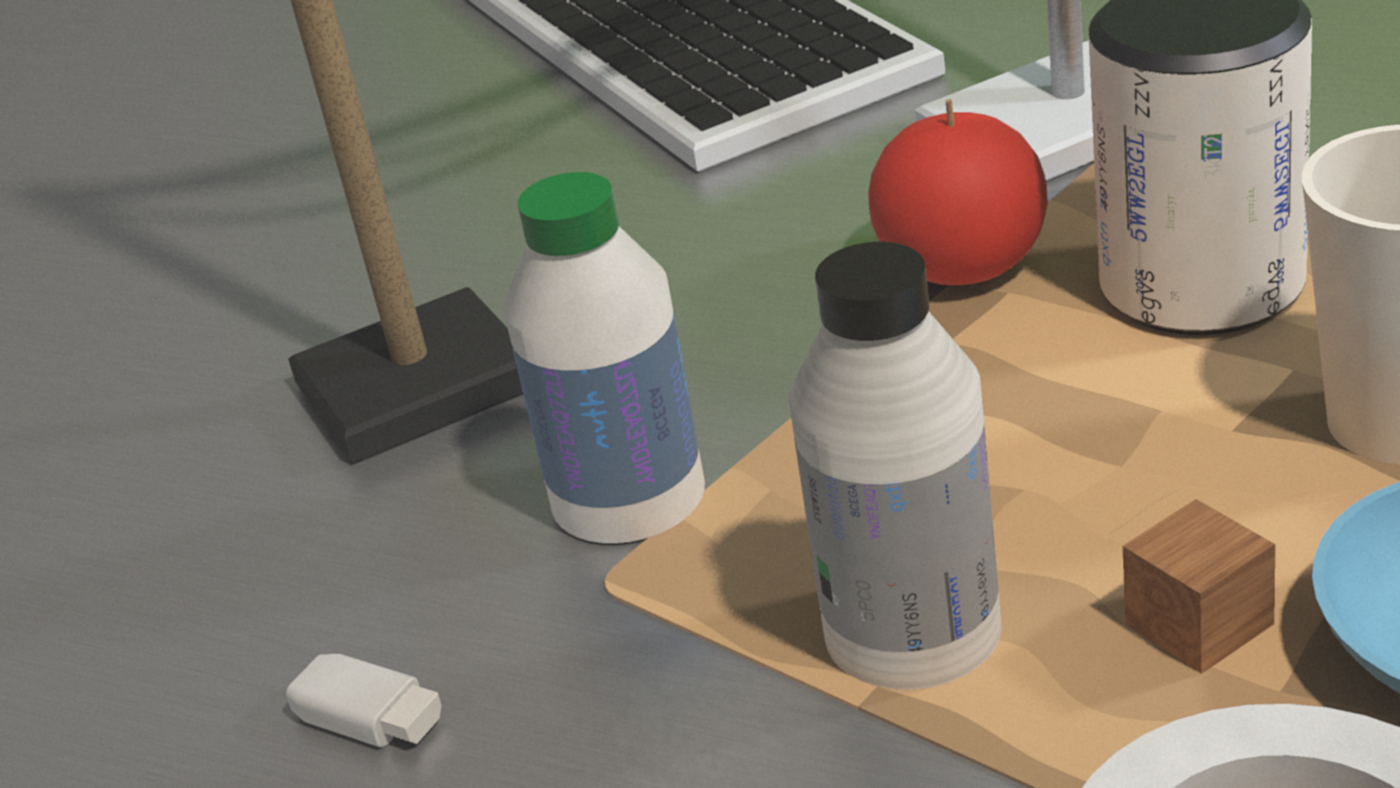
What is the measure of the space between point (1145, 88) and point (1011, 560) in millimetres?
166

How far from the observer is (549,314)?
635mm

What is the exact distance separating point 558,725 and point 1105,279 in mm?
271

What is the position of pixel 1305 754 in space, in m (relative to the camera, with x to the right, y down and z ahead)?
(0.156, 0.093, 0.525)

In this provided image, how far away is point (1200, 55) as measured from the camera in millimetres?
666

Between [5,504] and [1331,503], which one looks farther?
[5,504]

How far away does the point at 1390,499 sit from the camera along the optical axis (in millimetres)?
602

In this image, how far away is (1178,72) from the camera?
0.668 meters

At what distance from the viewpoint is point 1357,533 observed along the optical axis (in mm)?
598

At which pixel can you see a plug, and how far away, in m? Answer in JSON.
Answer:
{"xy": [363, 700], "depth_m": 0.616}

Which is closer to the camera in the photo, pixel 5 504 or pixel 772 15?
pixel 5 504

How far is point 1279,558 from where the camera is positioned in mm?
624

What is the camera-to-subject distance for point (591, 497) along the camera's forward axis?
0.670 meters

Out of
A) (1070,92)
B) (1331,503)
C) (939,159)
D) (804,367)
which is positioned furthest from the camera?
(1070,92)

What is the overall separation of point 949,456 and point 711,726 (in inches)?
4.45

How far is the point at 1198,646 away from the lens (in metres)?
0.584

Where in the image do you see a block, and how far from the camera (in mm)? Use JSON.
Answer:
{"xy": [1199, 585], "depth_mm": 574}

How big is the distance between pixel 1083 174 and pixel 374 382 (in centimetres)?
30.1

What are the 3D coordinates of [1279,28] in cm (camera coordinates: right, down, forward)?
(19.2, -12.1, 67.4)
